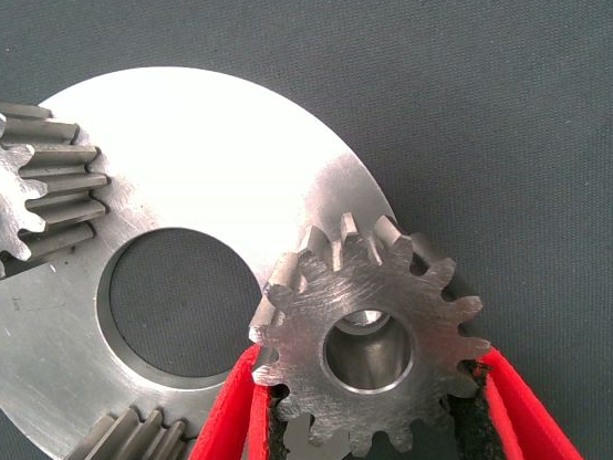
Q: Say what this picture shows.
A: The picture shows red gripper fingers holding a metal gear over a shiny metal plate on a dark surface.
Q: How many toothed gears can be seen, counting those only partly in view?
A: Three gears can be seen.
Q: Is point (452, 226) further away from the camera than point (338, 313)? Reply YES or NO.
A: YES
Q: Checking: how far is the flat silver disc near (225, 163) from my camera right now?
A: approximately 0.115 metres
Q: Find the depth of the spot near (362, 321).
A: approximately 0.099 metres
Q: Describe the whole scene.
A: A gripper with red fingers is holding a metal gear above a flat, round metal plate with a large hole in it. Other gears are partly visible around the plate, which lies on a dark grey surface.
